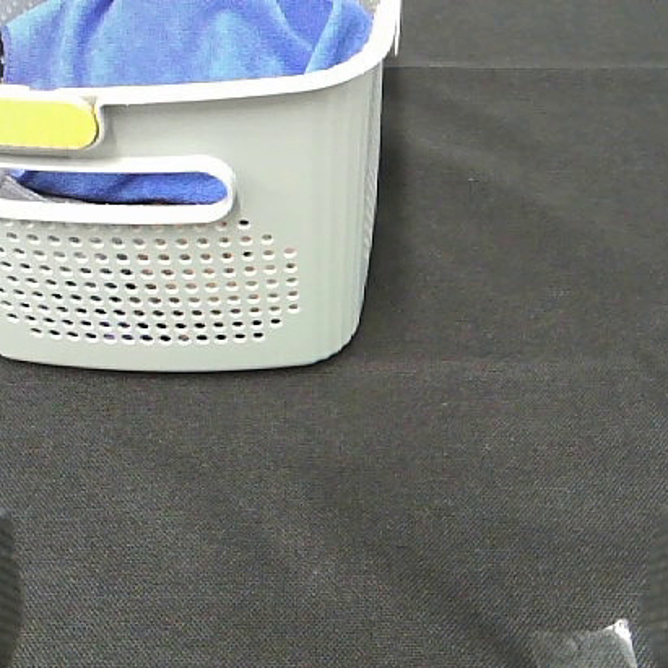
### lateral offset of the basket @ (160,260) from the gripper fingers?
Left by 8.5 centimetres

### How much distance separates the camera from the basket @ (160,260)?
40.9 centimetres

